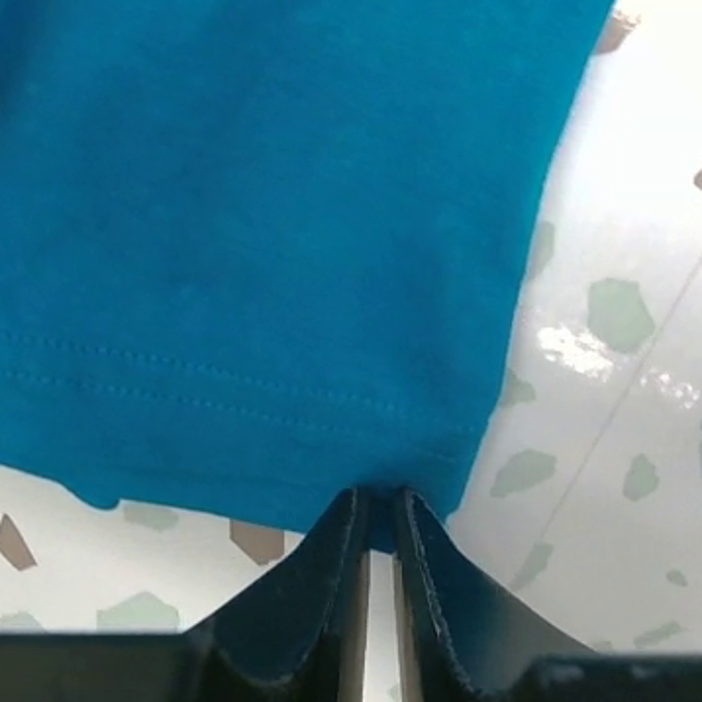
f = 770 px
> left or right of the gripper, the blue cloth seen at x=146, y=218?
left
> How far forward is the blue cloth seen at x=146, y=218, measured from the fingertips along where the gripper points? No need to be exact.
about 30 mm
